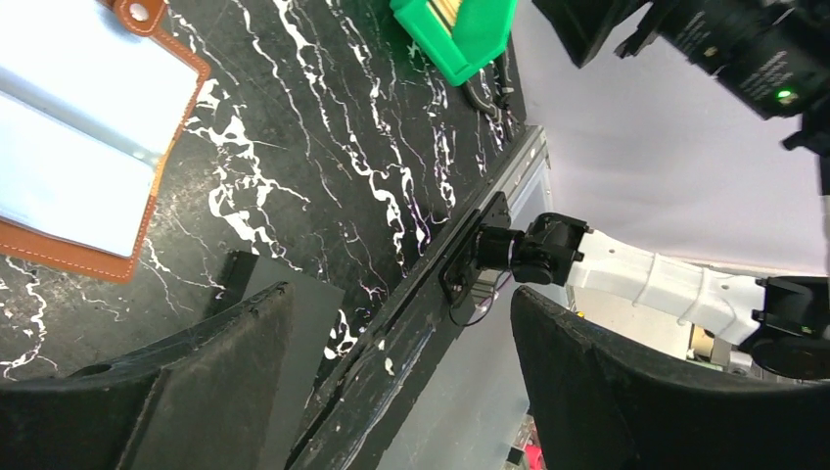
**How far in front of the end effector tip, along its axis, is the wallet seen at 29,245?**
Roughly 4.2 centimeters.

**How far is the wallet seen at 29,245 laterally from where the fingertips are?**
Left: 17.7 centimeters.

